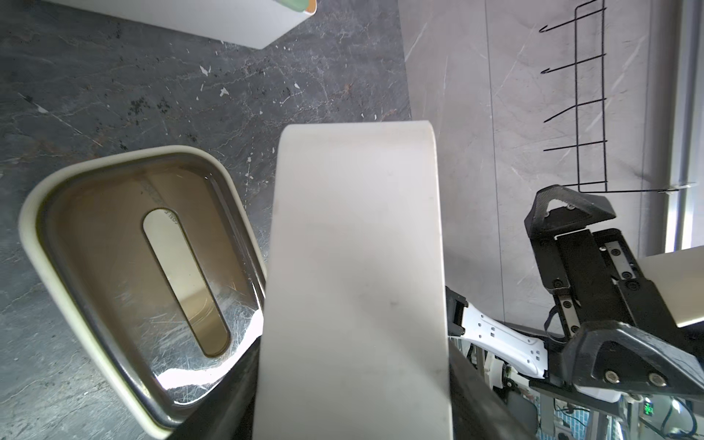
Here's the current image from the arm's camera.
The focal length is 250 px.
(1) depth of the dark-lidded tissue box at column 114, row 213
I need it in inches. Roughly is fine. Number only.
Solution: 6
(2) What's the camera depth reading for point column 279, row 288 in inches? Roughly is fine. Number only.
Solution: 3
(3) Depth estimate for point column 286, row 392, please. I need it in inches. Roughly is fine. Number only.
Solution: 3
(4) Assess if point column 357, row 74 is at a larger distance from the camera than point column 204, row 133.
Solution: Yes
